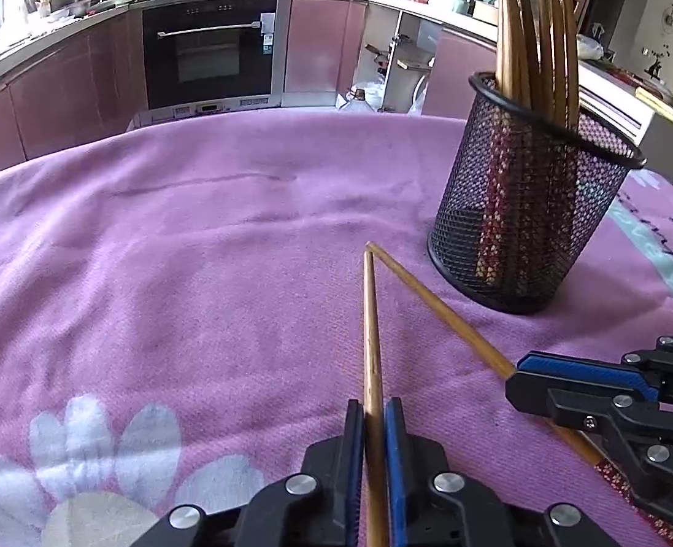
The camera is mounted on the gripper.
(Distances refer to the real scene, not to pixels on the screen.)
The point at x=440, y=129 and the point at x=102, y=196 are 10.2 in apart.
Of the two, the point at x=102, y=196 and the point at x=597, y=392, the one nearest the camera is the point at x=597, y=392.
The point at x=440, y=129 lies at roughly 11.6 in from the camera.
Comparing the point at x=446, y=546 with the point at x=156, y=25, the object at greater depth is the point at x=156, y=25.
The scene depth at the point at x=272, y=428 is 4.8 in.
